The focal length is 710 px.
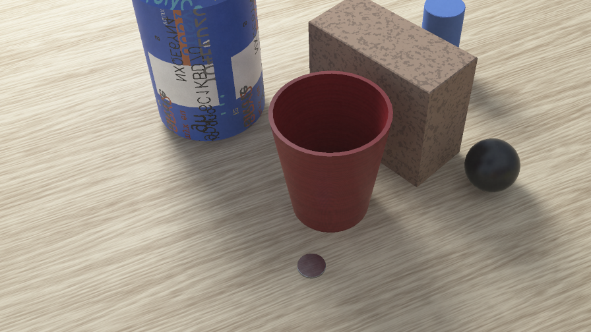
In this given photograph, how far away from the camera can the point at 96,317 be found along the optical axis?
18.53 inches

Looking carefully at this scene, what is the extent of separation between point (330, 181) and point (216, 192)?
118 mm

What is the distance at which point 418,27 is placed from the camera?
51.4 cm

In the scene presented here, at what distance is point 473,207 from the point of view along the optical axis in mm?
522

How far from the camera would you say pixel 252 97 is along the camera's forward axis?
563mm

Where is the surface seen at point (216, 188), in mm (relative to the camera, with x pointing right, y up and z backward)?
(-61, -17, -544)

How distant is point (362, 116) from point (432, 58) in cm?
6.2

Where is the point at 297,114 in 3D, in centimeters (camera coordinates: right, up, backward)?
(0.1, 3.6, -49.8)

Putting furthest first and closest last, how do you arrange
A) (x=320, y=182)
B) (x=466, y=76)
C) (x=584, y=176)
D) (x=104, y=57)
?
(x=104, y=57)
(x=584, y=176)
(x=466, y=76)
(x=320, y=182)

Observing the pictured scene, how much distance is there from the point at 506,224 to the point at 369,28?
0.172 meters

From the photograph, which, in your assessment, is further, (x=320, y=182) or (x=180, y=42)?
(x=180, y=42)

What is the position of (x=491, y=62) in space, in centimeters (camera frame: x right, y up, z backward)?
(17.5, 9.2, -63.2)

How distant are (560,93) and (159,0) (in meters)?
0.343

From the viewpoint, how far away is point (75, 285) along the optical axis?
1.602 feet

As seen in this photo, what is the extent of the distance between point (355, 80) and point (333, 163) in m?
0.074

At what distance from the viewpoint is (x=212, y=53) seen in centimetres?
50.7

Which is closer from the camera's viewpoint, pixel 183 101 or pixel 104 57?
pixel 183 101

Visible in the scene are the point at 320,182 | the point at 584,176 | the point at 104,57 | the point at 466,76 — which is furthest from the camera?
the point at 104,57

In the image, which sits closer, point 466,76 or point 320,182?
point 320,182

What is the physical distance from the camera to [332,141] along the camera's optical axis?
0.524 m

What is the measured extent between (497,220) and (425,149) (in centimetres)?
7.3

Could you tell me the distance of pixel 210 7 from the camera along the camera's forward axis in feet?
1.575

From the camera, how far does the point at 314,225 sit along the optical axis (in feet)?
1.666
